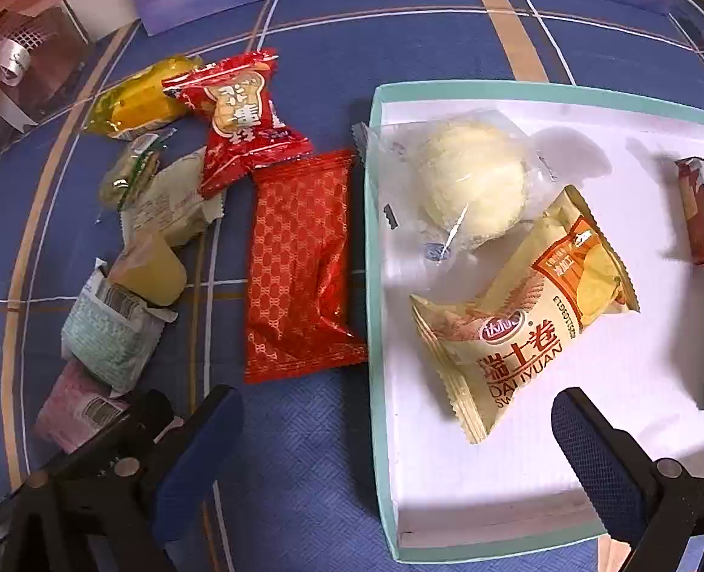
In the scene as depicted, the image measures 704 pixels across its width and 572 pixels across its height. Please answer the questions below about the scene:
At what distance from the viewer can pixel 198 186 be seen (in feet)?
0.639

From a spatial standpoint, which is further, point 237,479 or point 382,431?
point 237,479

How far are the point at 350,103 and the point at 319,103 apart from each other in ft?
0.070

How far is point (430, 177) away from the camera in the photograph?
14.4 centimetres

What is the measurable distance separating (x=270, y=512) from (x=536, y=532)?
0.125 metres

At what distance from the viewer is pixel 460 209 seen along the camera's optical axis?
0.473ft

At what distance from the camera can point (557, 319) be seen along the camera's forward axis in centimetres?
12.0

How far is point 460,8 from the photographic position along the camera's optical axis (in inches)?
9.30

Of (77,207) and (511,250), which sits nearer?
(511,250)

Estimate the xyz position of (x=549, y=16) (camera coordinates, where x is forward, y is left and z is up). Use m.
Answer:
(0.223, -0.162, 0.233)

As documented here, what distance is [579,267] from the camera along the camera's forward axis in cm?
12.7

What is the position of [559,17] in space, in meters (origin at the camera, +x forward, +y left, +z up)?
(0.221, -0.172, 0.234)

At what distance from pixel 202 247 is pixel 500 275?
162 mm

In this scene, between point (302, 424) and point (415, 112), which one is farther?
point (415, 112)

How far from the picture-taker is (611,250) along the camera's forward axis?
13.1cm

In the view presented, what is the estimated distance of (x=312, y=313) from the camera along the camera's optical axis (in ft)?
0.543

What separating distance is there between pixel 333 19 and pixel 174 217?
0.679ft
